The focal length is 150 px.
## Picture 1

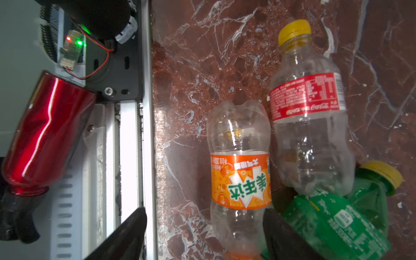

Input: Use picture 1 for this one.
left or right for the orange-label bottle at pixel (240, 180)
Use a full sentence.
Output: Compared with the jaws, the orange-label bottle at pixel (240, 180) is off to the right.
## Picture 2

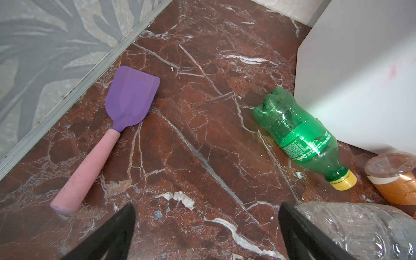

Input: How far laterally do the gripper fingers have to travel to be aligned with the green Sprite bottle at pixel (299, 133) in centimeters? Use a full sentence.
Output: Compared with the fingertips, the green Sprite bottle at pixel (299, 133) sits off to the side by 12.8 cm right.
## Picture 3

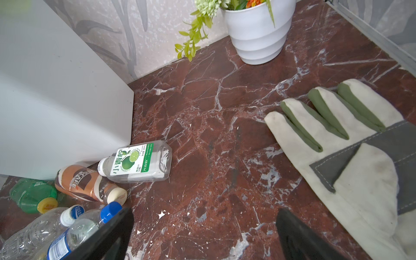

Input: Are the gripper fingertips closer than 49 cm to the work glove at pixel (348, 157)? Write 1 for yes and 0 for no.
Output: 1
